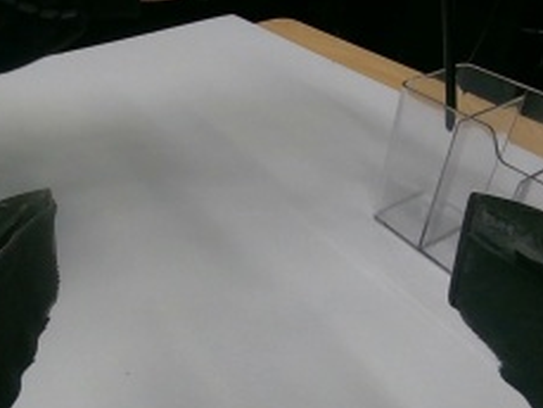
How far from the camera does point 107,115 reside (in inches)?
18.40

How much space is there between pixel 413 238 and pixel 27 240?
11.81 inches

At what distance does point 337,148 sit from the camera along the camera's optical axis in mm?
443

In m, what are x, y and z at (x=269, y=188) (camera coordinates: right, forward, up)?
(-0.003, 0.394, 0.012)

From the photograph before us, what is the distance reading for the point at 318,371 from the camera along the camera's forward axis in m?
0.271

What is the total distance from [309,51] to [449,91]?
30.3 centimetres

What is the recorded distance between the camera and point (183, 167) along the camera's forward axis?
410 mm

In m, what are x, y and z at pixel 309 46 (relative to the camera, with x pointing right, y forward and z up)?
(0.046, 0.659, 0.199)

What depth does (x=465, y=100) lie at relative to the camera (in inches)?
13.16

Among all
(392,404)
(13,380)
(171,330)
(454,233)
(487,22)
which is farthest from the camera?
(487,22)

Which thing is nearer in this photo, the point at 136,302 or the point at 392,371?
the point at 392,371

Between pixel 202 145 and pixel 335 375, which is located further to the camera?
pixel 202 145

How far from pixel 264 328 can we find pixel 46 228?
21.5 centimetres

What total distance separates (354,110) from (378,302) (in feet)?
0.775

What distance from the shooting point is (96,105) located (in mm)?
483

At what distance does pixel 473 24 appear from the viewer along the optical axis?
1.461m

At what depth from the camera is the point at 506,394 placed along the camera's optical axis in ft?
0.886
